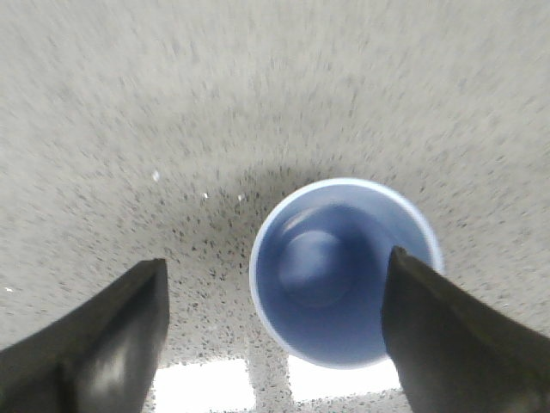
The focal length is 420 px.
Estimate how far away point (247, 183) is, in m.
0.281
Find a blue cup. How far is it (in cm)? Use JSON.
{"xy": [321, 249], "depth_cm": 27.2}
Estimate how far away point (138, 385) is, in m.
0.092
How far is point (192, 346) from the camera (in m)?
0.263
